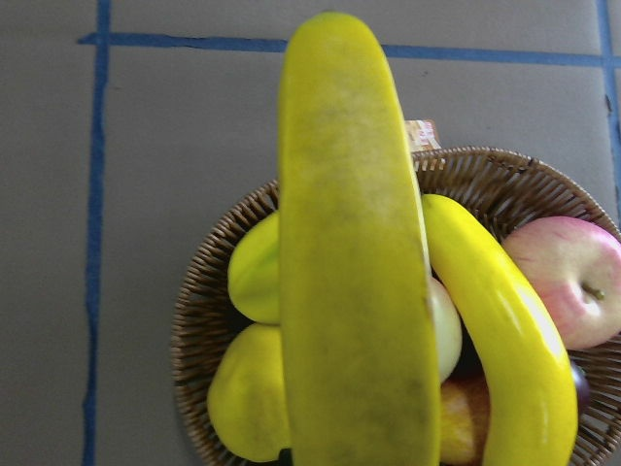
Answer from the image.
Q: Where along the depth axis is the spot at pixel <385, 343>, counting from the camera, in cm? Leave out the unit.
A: 10.1
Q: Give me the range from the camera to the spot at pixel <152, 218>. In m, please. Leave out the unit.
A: 0.318
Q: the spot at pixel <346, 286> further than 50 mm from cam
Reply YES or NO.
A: YES
